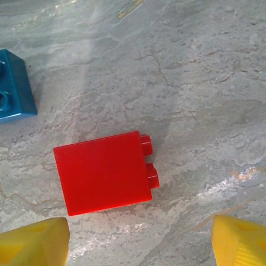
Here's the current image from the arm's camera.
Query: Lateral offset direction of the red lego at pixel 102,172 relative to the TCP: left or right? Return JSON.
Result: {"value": "left"}
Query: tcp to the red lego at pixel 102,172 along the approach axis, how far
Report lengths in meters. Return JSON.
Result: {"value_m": 0.019}
